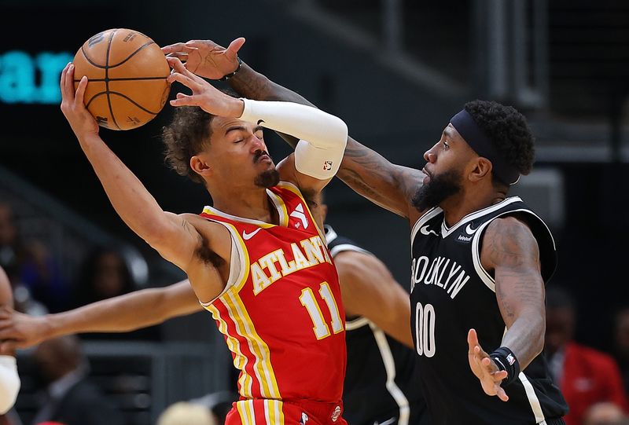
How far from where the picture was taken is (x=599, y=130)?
25.5m

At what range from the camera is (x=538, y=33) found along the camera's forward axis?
23.2 m

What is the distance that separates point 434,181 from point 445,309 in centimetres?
67

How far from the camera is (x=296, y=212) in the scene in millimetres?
10030

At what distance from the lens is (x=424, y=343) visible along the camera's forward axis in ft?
31.7

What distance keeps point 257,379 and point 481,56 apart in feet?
38.9

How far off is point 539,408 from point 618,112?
517 inches

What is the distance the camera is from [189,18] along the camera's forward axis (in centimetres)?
2623

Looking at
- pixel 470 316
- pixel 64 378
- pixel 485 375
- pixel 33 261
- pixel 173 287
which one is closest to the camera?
pixel 485 375

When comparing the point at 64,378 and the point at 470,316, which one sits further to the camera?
the point at 64,378

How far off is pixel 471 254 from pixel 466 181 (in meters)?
0.56

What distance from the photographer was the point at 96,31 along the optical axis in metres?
25.9

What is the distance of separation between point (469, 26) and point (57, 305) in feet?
24.4

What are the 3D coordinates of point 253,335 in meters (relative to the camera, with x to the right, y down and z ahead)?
(-0.26, 0.53, 9.56)

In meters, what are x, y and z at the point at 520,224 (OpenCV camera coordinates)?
(0.86, 0.05, 9.21)

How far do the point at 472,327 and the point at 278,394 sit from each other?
2.89 feet

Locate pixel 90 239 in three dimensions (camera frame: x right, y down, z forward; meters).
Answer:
(-2.43, 0.30, 23.99)

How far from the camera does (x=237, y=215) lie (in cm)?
993

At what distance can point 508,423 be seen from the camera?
30.3 feet

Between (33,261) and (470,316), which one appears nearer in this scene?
(470,316)

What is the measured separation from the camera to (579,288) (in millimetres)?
22187

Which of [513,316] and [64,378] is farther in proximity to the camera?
[64,378]

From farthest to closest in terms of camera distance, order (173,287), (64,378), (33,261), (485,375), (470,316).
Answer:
(33,261)
(64,378)
(173,287)
(470,316)
(485,375)
